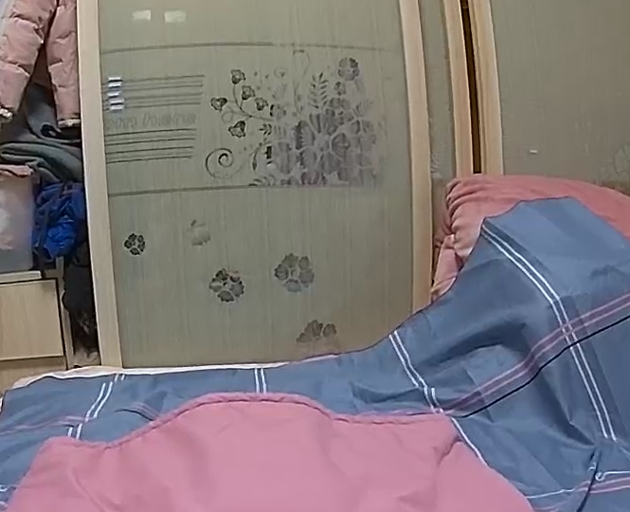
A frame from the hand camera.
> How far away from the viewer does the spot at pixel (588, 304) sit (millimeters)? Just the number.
910
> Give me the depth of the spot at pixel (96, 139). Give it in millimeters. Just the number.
1246
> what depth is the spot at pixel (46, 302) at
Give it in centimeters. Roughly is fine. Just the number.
131
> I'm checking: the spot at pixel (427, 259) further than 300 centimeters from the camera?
No.
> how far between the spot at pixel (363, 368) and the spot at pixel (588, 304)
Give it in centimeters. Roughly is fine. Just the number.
47
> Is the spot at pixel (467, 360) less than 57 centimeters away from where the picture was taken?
No.
